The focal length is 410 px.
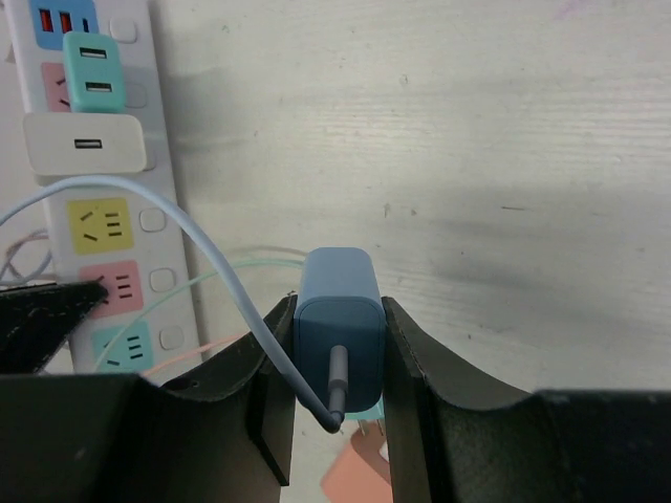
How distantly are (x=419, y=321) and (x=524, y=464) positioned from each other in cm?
19.0

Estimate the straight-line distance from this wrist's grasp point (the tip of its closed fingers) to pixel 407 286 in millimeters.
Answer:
78

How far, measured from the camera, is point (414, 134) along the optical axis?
20.5cm

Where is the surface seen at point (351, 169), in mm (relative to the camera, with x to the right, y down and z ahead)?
(4, -49, 226)

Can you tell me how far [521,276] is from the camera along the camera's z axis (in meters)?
0.189

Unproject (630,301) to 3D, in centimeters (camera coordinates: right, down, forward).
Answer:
(11.8, 1.8, 16.8)

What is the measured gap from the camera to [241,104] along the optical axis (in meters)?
0.260

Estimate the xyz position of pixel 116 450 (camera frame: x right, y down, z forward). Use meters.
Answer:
(-0.018, 0.015, 0.032)

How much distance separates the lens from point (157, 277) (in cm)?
28.7

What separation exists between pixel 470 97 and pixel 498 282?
87mm

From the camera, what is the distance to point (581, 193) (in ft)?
0.563

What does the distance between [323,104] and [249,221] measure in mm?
91

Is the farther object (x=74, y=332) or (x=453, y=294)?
(x=74, y=332)

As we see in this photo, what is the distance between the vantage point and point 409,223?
0.214 meters

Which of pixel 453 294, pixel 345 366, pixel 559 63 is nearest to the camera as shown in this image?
pixel 345 366

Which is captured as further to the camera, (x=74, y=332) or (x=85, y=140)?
(x=74, y=332)

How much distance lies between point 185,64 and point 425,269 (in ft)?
0.710

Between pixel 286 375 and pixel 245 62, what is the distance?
0.231 meters

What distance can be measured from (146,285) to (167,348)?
48 millimetres

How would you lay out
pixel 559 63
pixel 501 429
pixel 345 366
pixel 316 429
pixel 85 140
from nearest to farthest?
pixel 501 429
pixel 316 429
pixel 345 366
pixel 559 63
pixel 85 140

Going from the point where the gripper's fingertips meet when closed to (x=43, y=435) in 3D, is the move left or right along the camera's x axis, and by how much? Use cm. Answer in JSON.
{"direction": "left", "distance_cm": 2.2}

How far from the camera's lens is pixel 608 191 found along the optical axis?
0.166m

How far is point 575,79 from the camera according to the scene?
167 millimetres

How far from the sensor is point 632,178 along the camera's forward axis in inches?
6.37

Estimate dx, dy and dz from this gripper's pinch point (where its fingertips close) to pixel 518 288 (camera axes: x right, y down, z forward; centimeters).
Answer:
(8.2, -0.4, 4.1)

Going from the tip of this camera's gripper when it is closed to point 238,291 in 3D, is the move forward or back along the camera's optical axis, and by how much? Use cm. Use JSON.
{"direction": "back", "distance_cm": 4.3}

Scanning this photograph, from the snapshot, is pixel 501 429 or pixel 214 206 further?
pixel 214 206
